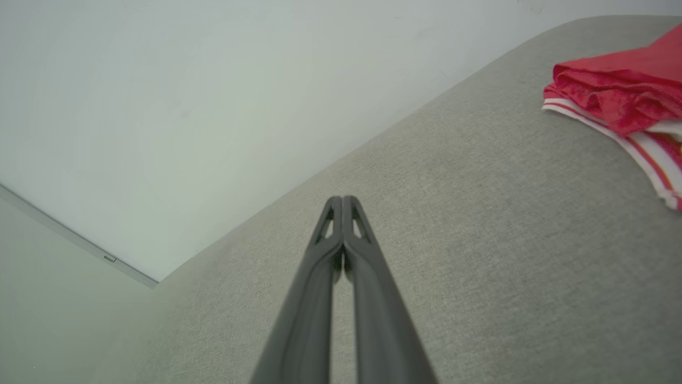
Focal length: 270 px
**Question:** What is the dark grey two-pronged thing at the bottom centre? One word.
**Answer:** Gripper

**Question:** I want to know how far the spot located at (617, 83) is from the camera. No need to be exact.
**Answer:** 178 mm.

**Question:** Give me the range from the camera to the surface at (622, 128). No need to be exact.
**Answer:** 170 mm.

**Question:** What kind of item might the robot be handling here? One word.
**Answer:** Fabric

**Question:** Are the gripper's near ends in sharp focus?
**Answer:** No, they're blurry

